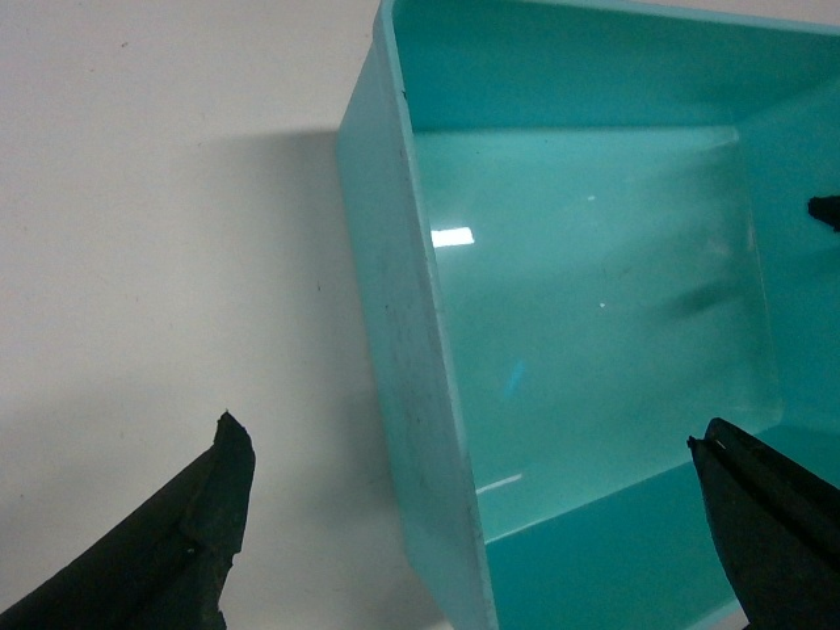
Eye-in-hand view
Compared with the fingertips, the box sits off to the side by 89 mm right.
The approach depth from the fingertips to the box is about 204 mm.
